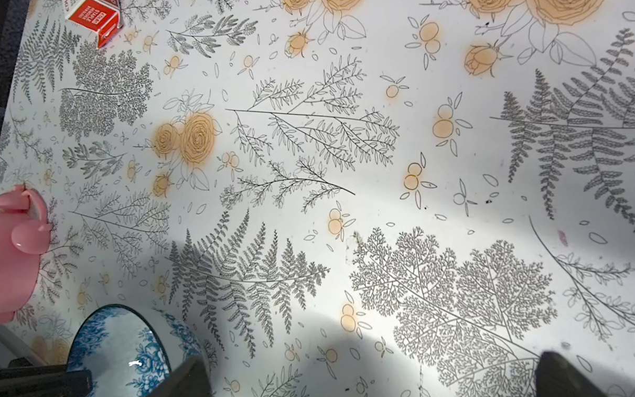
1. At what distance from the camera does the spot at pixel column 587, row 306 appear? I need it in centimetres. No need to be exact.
17 cm from the camera.
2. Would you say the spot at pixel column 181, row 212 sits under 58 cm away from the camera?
yes
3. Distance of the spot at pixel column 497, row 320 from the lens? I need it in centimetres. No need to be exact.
Its depth is about 19 cm.
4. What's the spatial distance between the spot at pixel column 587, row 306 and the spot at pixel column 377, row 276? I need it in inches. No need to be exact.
Looks like 5 in.
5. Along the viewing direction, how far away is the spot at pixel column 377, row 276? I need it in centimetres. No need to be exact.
23 cm.
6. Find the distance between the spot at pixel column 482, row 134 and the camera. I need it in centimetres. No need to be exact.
Roughly 20 cm from the viewpoint.
